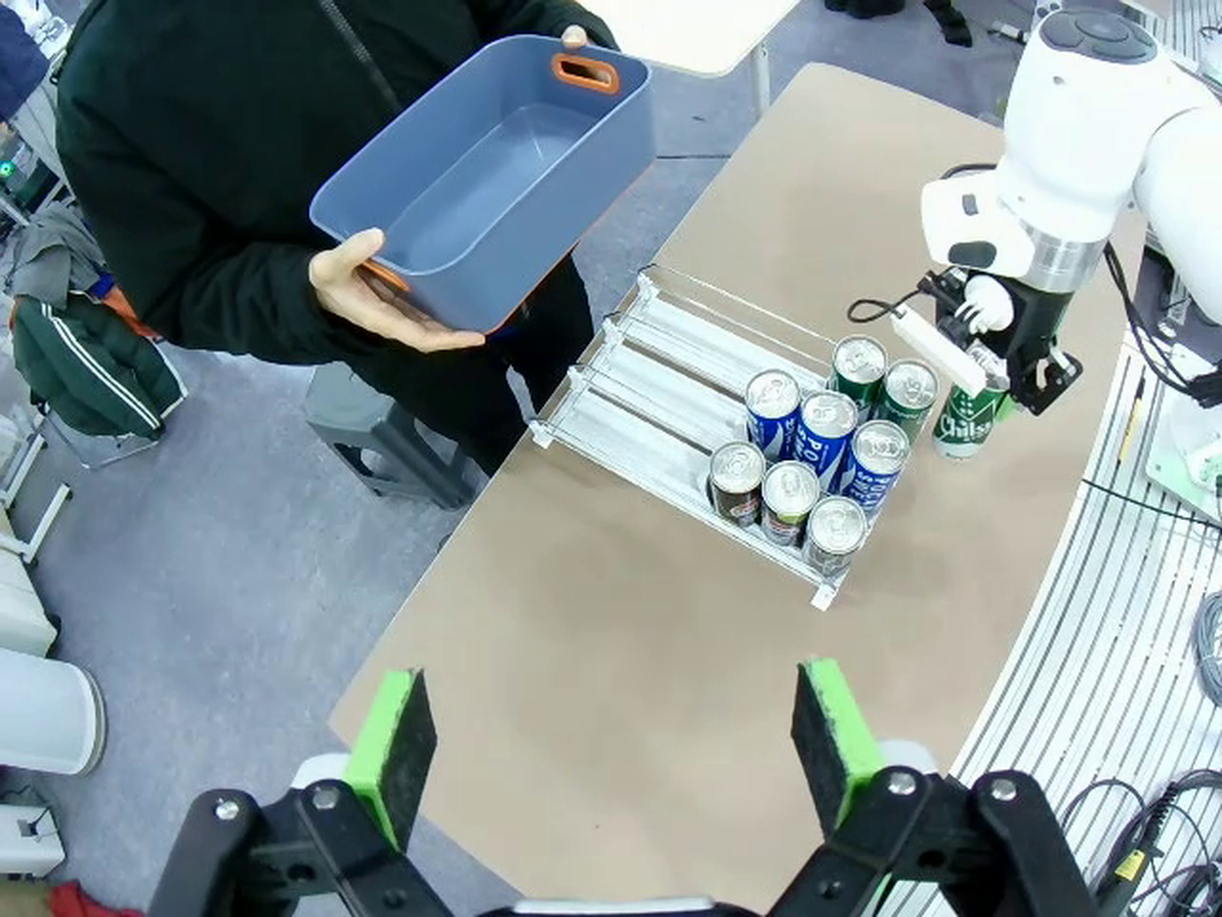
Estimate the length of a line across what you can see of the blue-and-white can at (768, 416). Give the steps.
Real size: about 4.5 cm
Endpoints: (747, 416), (797, 416)
Size in pixels = 797 - 747 = 50 px
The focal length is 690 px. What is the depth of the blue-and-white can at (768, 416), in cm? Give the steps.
Distance from the camera = focal length * real size / size in pixels = 690 * 4.5 / 50 = 62.1 cm
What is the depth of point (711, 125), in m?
2.131
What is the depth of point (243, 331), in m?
0.571
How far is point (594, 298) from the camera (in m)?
1.938
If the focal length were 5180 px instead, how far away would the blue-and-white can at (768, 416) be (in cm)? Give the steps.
Distance from the camera = focal length * real size / size in pixels = 5180 * 4.5 / 50 = 466.2 cm
